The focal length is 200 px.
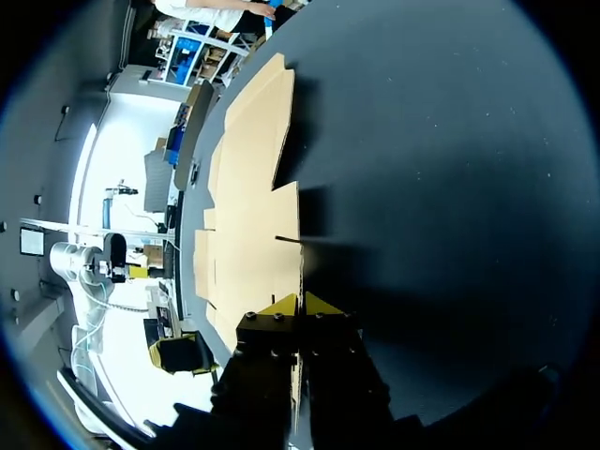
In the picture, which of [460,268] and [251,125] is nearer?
[460,268]

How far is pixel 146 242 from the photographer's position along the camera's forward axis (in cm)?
130.2

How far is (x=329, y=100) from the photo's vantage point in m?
0.13

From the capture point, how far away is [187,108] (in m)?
2.50

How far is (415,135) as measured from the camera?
84 mm

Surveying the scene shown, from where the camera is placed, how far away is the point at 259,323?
0.237 feet

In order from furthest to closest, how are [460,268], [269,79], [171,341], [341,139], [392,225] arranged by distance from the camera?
[171,341] > [269,79] > [341,139] > [392,225] > [460,268]

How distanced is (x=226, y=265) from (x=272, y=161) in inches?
5.80

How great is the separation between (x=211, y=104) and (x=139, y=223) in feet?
6.52

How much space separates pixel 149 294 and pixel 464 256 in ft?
11.76

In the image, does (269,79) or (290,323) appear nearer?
(290,323)

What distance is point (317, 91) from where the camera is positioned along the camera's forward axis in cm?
14.6

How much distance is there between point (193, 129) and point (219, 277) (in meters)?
1.97

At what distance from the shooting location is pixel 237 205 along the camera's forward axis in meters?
0.21

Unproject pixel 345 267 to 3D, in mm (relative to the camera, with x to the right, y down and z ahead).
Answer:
(26, 25, 114)

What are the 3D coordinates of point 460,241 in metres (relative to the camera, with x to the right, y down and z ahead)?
(0.070, 0.007, 0.066)

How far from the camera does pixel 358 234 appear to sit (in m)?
0.11

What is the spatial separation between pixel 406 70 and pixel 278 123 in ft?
0.39

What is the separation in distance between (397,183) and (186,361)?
287.3 cm

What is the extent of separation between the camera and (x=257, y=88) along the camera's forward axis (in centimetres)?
21.3

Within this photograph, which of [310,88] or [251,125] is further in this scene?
[251,125]

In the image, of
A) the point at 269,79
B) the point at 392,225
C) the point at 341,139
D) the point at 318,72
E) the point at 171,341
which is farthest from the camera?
the point at 171,341

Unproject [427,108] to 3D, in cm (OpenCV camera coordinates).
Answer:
(6.8, -6.3, 7.6)
